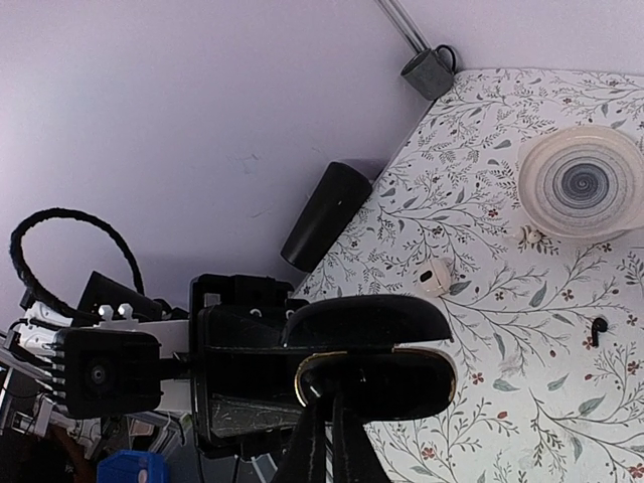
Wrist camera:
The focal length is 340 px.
State the lateral offset of the black adapter at (599, 328) with respect to the gripper tips. Answer in mm. Positive means right.
281

The small white oval case at (435, 275): how far in front of the fingers, along the direction the hand points? Answer in mm.
308

do i go right to grab the white ribbed disc at (584, 186)? Write 1 for yes and 0 for no.
1

Is the small white oval case at (435, 275) left or right of the gripper, and by how much? Answer in mm. Count right as positive.
147

Would moving the gripper 60 millimeters in its pointing direction leave it still before the black adapter at (599, 328)? Write 1 for yes and 0 for no.
1

How far must you still advance to be level with the white ribbed disc at (584, 186)? Answer in mm.
279

